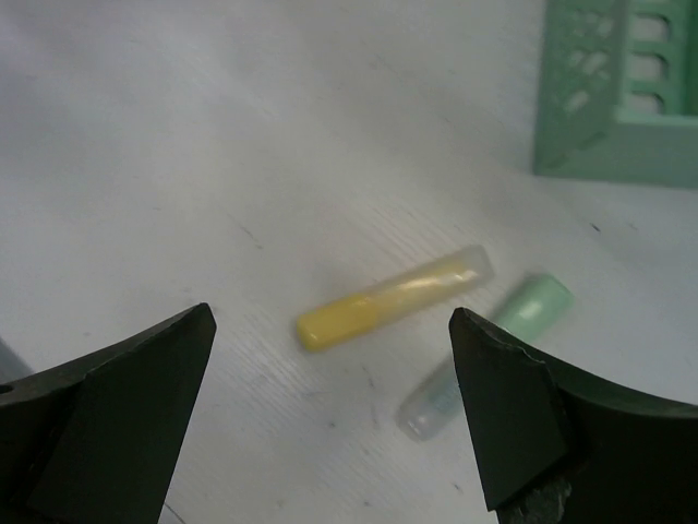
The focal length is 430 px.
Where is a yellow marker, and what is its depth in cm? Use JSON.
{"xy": [352, 316], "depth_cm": 24.2}
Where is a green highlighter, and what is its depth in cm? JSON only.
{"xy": [541, 300], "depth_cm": 24.8}
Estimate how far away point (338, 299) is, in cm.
25.6
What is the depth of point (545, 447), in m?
0.077
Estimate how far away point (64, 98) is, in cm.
26.8
